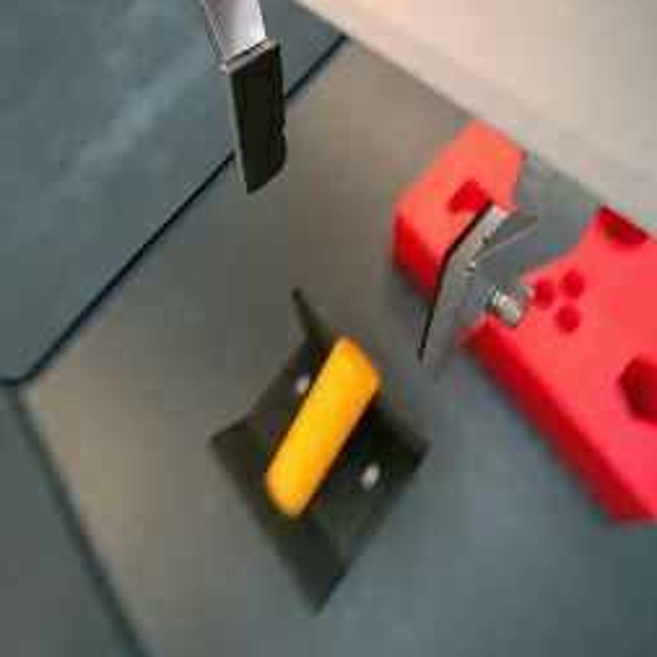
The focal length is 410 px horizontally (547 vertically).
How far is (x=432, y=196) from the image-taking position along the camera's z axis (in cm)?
31.7

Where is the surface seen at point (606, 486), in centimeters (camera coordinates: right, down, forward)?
(18.6, 8.0, 27.2)

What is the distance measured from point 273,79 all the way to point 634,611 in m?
0.332

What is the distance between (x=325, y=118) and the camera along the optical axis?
16.19 inches

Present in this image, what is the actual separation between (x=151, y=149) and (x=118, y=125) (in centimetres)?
3.1

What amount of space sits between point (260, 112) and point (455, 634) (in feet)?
0.917

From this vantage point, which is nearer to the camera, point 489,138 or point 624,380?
point 624,380

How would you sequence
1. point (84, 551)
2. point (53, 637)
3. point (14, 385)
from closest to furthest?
point (53, 637), point (84, 551), point (14, 385)

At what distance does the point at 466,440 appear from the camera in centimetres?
31.4

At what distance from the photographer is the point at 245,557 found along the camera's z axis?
0.309 metres

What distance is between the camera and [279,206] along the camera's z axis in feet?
1.278

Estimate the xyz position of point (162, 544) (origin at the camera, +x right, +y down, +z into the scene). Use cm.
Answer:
(-13.2, 12.9, 31.8)

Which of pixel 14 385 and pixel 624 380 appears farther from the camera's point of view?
pixel 14 385

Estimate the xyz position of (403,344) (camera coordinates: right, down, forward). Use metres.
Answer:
(0.063, 0.010, 0.340)

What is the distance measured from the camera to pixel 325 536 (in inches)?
11.75

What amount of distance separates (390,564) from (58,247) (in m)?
0.350

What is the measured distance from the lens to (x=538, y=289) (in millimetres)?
291

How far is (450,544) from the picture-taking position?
296mm

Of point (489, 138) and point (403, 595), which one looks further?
point (489, 138)

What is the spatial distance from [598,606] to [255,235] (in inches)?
13.55

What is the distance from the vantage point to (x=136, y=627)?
304mm

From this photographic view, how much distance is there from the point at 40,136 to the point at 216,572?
31.4 centimetres

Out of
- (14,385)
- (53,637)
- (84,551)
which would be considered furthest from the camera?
(14,385)
